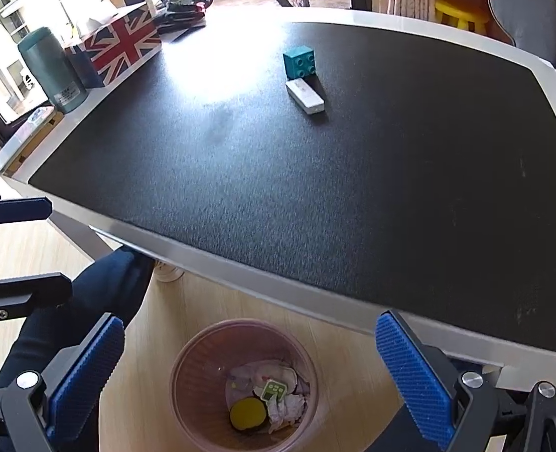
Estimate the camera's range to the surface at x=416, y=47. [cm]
Roughly 36.4 centimeters from the viewpoint.

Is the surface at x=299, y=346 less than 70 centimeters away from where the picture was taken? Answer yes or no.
Yes

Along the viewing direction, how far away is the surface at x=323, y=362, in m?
It's roughly 0.576 meters from the lens.

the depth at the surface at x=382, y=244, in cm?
Maybe 20.2 centimeters.

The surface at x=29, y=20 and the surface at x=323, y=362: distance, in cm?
Looks like 342.6 centimeters.

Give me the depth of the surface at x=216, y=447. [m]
0.343 meters from the camera.

